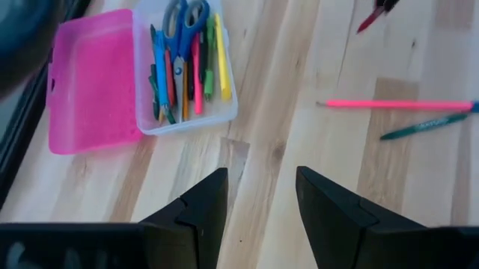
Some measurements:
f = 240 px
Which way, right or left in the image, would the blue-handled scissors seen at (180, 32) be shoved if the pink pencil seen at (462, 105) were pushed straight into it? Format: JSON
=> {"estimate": "left"}
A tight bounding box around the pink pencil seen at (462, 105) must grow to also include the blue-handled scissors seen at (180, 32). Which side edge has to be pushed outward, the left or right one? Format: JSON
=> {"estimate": "left"}
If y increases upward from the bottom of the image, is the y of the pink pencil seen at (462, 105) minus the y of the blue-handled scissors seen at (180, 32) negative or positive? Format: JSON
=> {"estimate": "negative"}
